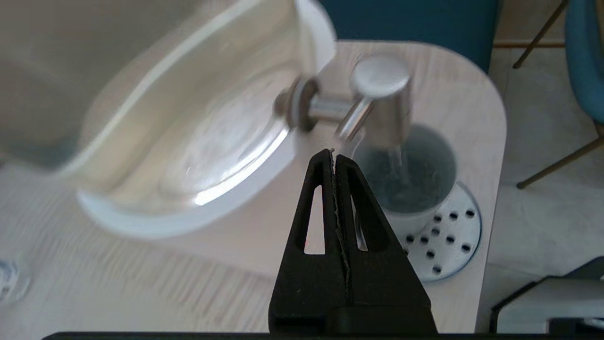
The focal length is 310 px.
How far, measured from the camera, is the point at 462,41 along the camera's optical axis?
0.82 m

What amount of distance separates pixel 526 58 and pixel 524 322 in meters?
1.01

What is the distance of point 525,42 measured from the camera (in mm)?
1208

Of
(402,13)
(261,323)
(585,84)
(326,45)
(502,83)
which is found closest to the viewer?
(326,45)

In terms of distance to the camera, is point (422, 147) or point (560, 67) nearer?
point (422, 147)

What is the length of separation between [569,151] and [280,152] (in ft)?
4.07

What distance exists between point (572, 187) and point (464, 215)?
38.17 inches

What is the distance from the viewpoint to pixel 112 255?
20.74 inches

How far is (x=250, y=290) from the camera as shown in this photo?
1.333 feet

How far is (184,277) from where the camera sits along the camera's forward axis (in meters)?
0.46

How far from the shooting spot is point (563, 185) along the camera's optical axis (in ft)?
3.23

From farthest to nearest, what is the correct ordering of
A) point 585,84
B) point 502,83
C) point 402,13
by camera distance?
1. point 502,83
2. point 402,13
3. point 585,84

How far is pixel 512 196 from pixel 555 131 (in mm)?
288

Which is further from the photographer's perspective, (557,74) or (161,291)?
(557,74)

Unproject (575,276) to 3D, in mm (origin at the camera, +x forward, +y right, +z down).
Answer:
(715, 643, 245)

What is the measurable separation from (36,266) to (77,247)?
0.10 meters

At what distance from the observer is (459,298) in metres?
0.31

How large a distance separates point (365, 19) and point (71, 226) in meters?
0.97

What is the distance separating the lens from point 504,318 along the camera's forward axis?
28.12 inches

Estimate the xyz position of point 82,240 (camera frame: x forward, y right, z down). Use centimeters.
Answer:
(56.8, -41.3, 12.7)

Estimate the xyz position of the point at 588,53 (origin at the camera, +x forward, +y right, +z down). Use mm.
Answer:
(716, 672, -279)

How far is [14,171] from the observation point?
0.76m
